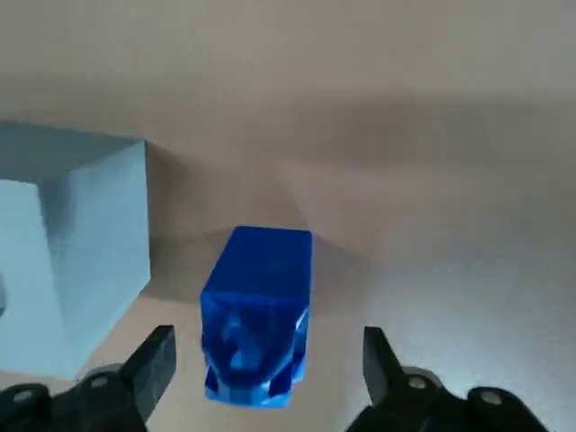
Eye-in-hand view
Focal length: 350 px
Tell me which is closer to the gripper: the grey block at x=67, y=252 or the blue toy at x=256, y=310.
The blue toy.
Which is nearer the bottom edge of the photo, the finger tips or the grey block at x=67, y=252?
The finger tips.
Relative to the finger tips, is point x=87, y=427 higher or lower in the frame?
Lower.
